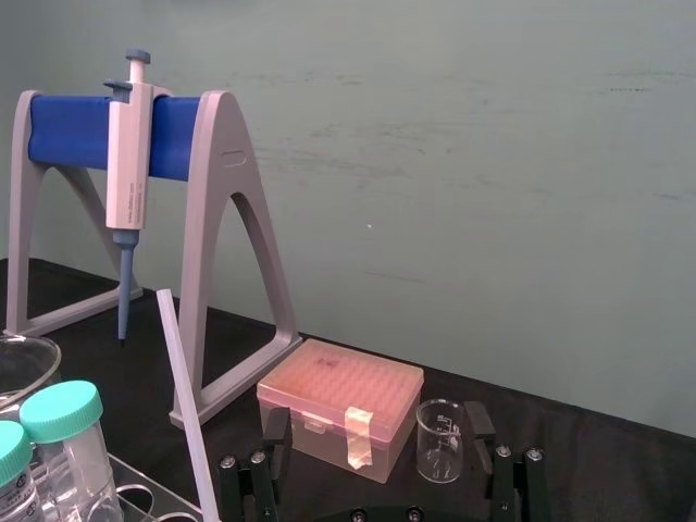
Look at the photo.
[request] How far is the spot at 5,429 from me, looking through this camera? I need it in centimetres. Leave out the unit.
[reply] 19.7
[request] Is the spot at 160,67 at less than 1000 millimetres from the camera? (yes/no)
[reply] yes
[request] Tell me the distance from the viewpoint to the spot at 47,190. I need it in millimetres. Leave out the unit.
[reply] 1167
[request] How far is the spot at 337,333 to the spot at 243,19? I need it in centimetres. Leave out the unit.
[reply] 59.4
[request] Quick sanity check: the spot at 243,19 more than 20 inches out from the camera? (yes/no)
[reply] yes
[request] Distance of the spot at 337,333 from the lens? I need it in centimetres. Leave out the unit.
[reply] 86.4
